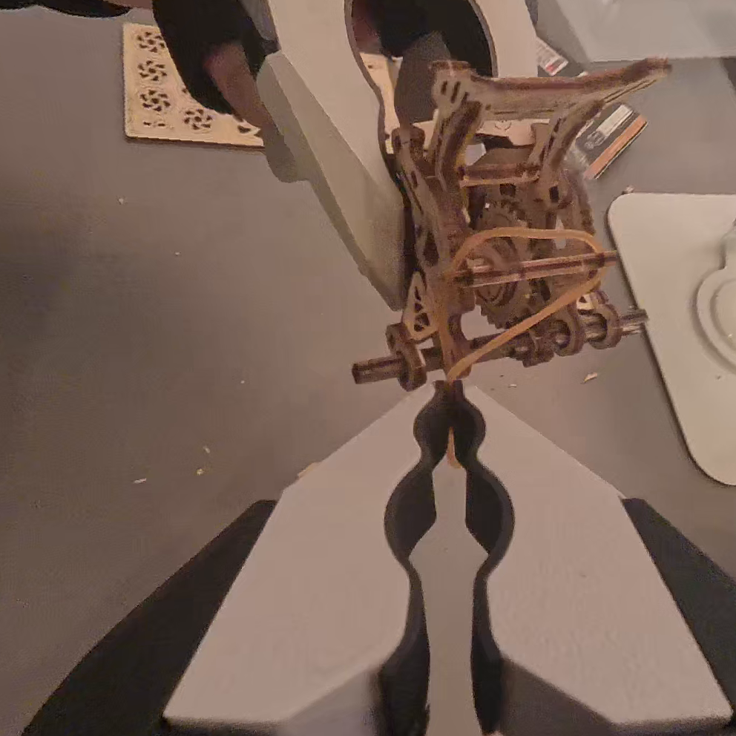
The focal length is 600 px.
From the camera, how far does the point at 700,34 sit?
1.663ft

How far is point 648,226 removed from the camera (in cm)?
42.8

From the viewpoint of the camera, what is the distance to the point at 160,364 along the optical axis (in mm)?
329

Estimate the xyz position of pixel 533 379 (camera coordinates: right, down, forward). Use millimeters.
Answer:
(103, 9, 358)

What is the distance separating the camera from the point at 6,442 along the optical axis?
0.300 metres

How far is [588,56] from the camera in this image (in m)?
0.505

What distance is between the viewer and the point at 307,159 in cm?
16.1

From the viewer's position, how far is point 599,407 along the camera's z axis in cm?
35.5

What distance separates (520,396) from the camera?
35.1cm

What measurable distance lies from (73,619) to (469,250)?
239 mm

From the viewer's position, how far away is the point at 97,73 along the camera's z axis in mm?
412

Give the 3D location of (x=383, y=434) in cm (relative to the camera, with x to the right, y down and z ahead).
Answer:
(0.4, 1.3, 11.0)

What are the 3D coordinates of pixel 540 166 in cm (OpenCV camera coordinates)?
(4.6, -5.1, 15.8)
